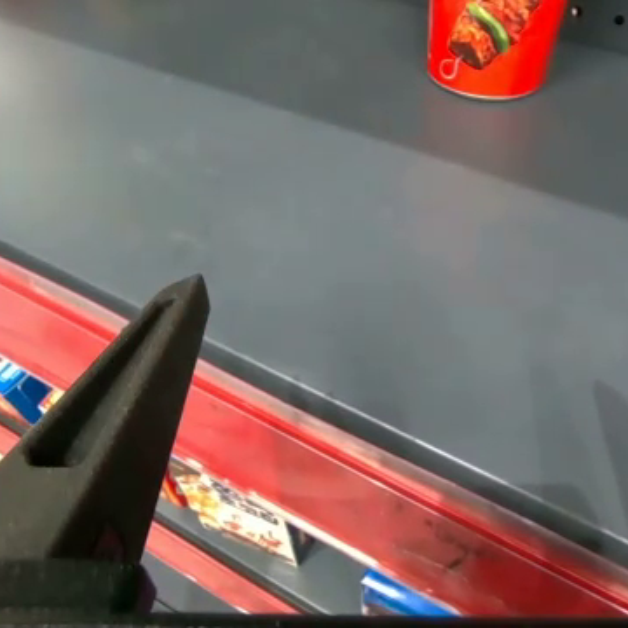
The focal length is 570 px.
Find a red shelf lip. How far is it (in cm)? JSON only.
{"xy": [445, 541], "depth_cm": 16.3}
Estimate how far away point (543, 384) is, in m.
0.181
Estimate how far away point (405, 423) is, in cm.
17.1
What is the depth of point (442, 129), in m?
0.265
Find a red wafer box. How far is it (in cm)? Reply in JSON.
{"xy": [491, 37], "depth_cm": 26.8}
